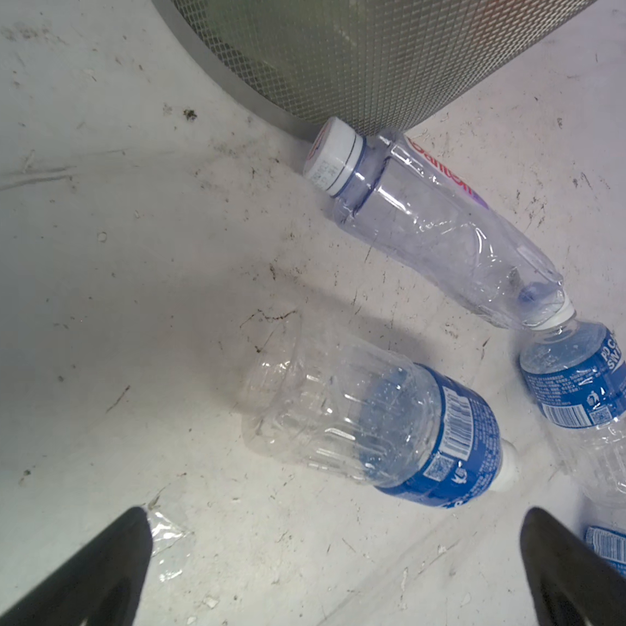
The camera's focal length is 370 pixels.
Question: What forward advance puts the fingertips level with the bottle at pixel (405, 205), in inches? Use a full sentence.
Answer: Counting only the direction the gripper points, the bottle at pixel (405, 205) is ahead of the jaw tips by 5.2 inches.

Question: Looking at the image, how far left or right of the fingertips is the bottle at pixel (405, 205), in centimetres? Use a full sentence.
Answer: Lining my fingers up with the bottle at pixel (405, 205) takes a sideways move of 3.6 centimetres right.

